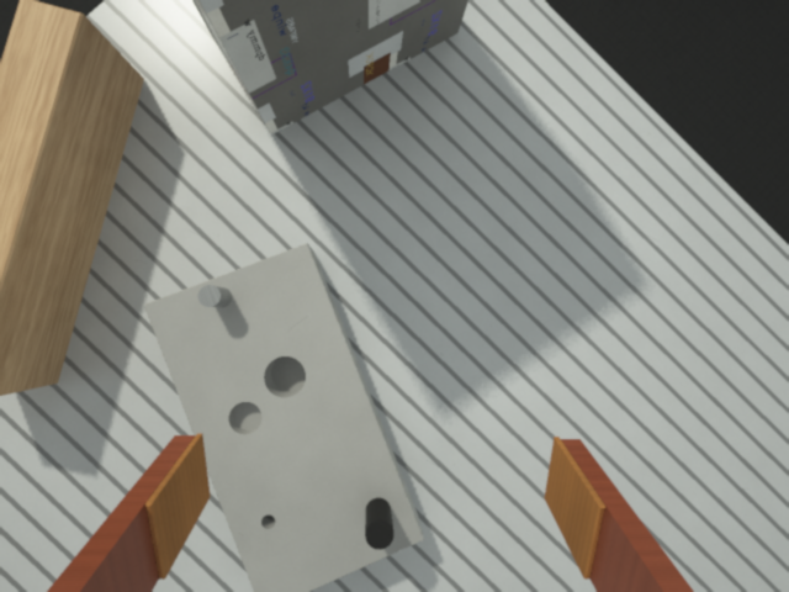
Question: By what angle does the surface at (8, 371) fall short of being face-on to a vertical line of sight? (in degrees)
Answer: 90°.

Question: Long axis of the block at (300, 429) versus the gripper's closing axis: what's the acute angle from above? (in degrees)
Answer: 67°.

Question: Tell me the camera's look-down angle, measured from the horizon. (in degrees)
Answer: 85°.

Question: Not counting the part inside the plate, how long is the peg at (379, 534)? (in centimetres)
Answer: 2 cm.

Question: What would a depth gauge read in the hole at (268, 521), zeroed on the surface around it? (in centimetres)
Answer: 1 cm.

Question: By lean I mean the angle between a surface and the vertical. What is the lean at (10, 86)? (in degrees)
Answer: 90°.

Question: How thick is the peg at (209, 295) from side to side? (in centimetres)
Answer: 1 cm.

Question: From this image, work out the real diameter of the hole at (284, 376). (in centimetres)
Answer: 2 cm.

